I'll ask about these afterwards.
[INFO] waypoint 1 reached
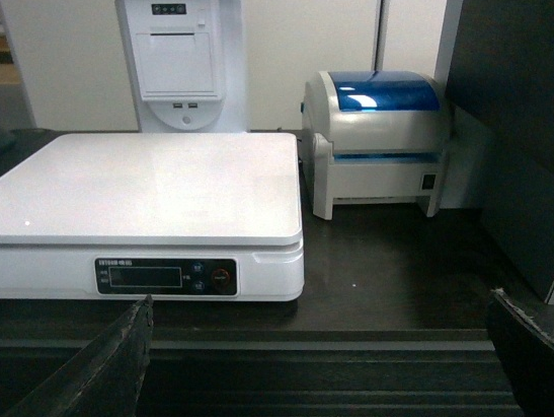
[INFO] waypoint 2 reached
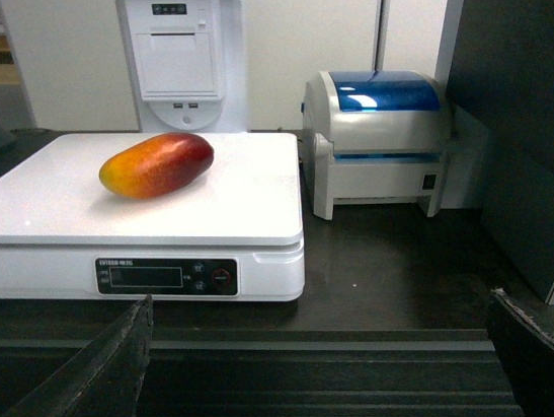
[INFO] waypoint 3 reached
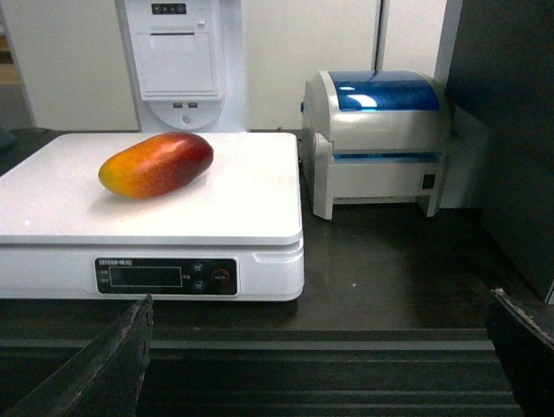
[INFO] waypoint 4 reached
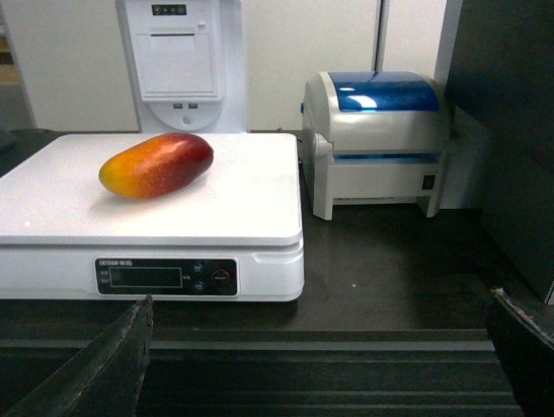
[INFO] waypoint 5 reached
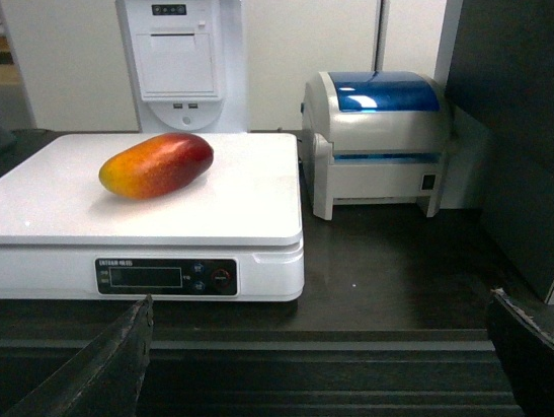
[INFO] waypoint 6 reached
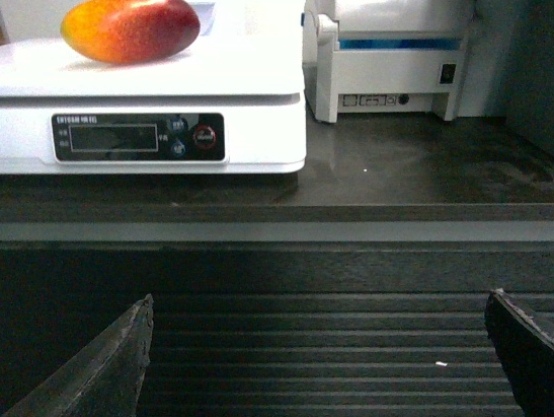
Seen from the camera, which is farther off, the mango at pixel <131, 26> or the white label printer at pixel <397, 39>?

the white label printer

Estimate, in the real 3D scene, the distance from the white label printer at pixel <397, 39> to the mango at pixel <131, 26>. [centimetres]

approximately 27.7 centimeters

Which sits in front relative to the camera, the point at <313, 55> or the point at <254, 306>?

the point at <254, 306>

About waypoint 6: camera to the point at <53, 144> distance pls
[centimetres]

approximately 31.7 centimeters

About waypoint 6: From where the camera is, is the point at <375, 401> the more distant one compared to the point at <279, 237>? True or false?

true

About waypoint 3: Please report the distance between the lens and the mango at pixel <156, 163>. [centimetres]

approximately 40.4 centimeters

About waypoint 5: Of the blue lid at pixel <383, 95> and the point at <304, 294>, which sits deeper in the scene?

the blue lid at pixel <383, 95>

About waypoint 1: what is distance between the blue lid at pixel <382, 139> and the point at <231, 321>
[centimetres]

approximately 28.1 centimeters

